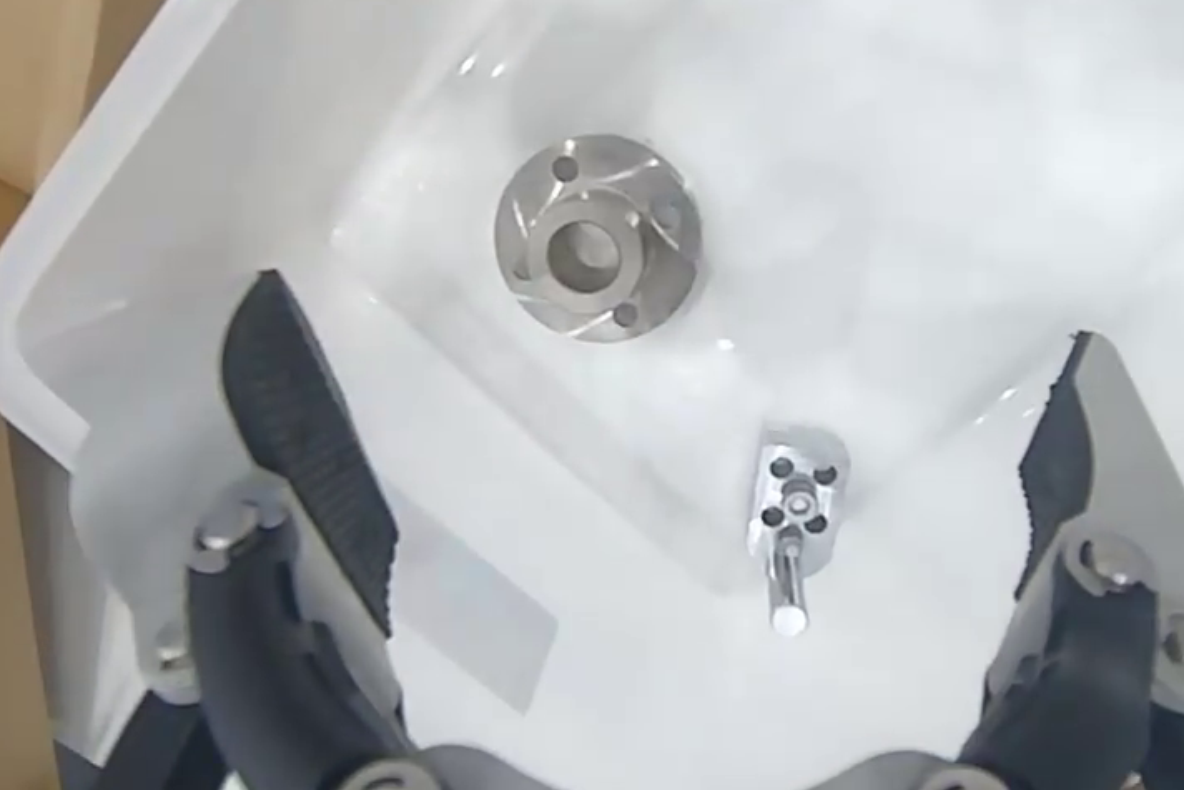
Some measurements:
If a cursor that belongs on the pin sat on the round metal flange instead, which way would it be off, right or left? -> left
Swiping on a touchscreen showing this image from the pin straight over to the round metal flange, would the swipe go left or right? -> left
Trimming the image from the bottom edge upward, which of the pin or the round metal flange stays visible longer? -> the round metal flange
